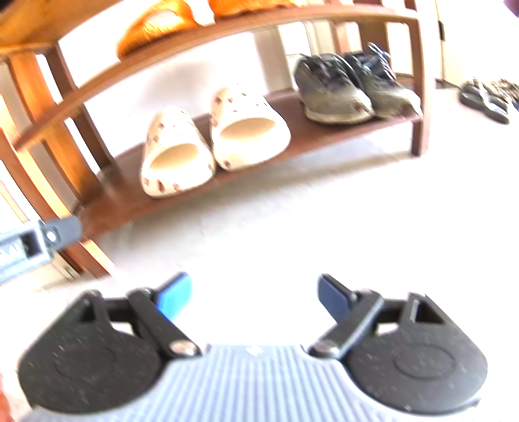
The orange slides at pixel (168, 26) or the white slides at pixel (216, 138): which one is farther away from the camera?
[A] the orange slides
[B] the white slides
B
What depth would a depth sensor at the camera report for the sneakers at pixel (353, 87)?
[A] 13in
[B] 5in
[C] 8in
A
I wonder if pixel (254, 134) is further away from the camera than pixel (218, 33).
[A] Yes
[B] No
A
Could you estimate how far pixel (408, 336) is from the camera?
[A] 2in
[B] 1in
A
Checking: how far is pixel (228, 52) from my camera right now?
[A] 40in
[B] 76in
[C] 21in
C
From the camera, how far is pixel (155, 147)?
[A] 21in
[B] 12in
B
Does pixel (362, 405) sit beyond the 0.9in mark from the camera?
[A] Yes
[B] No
A
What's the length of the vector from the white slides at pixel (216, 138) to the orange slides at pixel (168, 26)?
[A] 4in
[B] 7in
B
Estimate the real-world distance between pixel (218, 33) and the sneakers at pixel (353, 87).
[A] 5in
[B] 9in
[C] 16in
B
